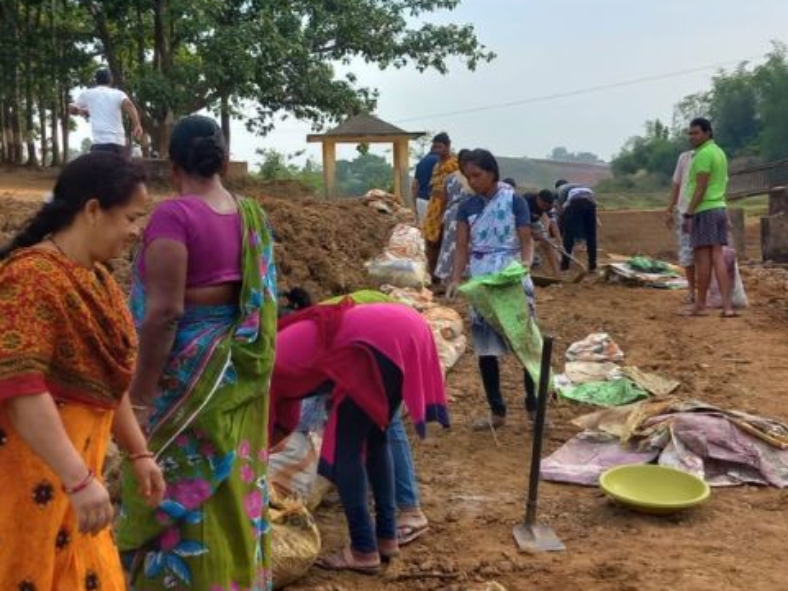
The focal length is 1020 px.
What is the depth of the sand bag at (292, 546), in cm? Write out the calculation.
Edge pixels: (277, 493), (280, 589)
Physical span ≈ 35.1 cm
Apparent span = √((280 − 277)² + (589 − 493)²) = 96 px
Distance from the camera = focal length × physical span / apparent span = 1020 × 35.1 / 96 = 372.9 cm
